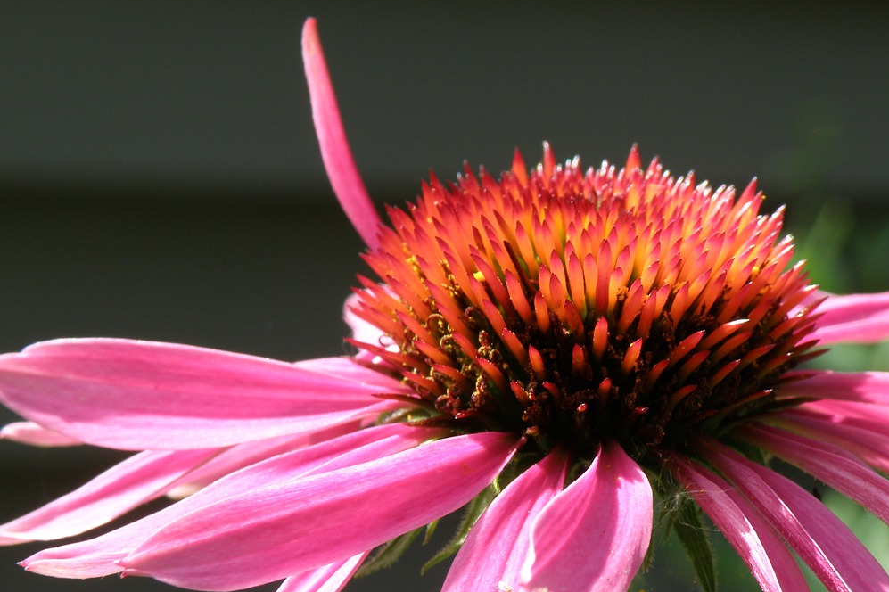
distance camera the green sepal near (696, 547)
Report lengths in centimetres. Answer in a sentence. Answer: The green sepal near (696, 547) lies at roughly 11.1 cm from the camera.
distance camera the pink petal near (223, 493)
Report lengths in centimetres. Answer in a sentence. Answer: The pink petal near (223, 493) lies at roughly 10.9 cm from the camera.
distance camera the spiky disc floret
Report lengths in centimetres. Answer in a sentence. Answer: The spiky disc floret lies at roughly 12.2 cm from the camera.
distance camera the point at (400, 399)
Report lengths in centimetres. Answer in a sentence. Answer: The point at (400, 399) lies at roughly 12.1 cm from the camera.
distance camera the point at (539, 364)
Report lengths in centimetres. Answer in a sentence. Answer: The point at (539, 364) lies at roughly 11.7 cm from the camera.
